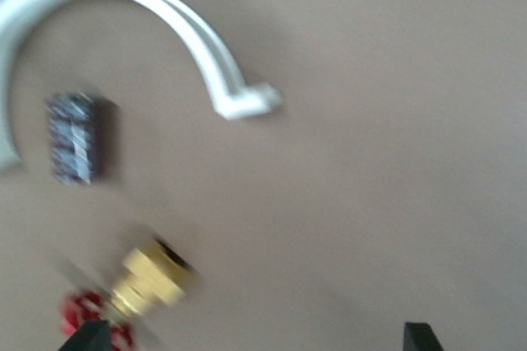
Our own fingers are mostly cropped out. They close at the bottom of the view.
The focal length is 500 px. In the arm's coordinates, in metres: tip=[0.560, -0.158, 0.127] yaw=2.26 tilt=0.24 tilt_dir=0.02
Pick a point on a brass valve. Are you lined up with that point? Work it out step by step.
Brass valve: pixel (137, 291)
Spot straight below the gripper: (303, 207)
Error right in the picture: about -0.097 m
Error up in the picture: about -0.048 m
Picture right, in the arm's axes = (cos(yaw), sin(yaw)) = (cos(2.26), sin(2.26)) = (-0.636, 0.772)
Picture up, in the arm's axes = (-sin(yaw), cos(yaw)) = (-0.772, -0.636)
Move = error right * picture right + error up * picture up = -0.097 * (-0.636, 0.772) + (-0.048) * (-0.772, -0.636) = (0.099, -0.044) m
Target = tip + move = (0.560, -0.158) + (0.099, -0.044) = (0.659, -0.202) m
Distance to move = sqrt(0.099^2 + (-0.044)^2) = 0.108 m
Lined up (within 0.02 m)? 0.108 >= 0.02, so no
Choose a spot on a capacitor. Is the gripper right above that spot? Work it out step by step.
Capacitor: pixel (77, 137)
Spot straight below the gripper: (303, 207)
Error right in the picture: about -0.122 m
Error up in the picture: about 0.046 m
Picture right, in the arm's axes = (cos(yaw), sin(yaw)) = (cos(2.26), sin(2.26)) = (-0.636, 0.772)
Picture up, in the arm's axes = (-sin(yaw), cos(yaw)) = (-0.772, -0.636)
Move = error right * picture right + error up * picture up = -0.122 * (-0.636, 0.772) + 0.046 * (-0.772, -0.636) = (0.042, -0.123) m
Target = tip + move = (0.560, -0.158) + (0.042, -0.123) = (0.602, -0.281) m
Distance to move = sqrt(0.042^2 + (-0.123)^2) = 0.130 m
Lined up (within 0.02 m)? 0.130 >= 0.02, so no
